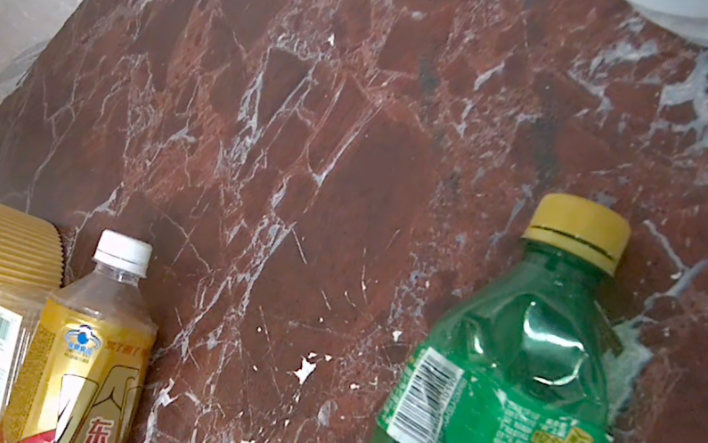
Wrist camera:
Is the gap between the camera and the surface at (x=518, y=155) smaller than 16 cm? Return JSON.
Answer:
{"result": false}
Out of the surface at (x=150, y=184) and the surface at (x=345, y=215), which is closer in? Return JSON.
Answer:
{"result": "surface at (x=345, y=215)"}
How far is the surface at (x=272, y=97) from where the picture was taken (cm)? Return JSON.
Answer:
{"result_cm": 35}
depth of the surface at (x=294, y=246)
Give it in cm. Return JSON.
Answer:
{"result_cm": 31}
is the surface at (x=357, y=278) further away than 20 cm from cam
Return JSON.
Answer:
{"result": true}
Need depth of the surface at (x=449, y=155) from the camera. Give it in cm. Return JSON.
Answer:
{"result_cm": 27}
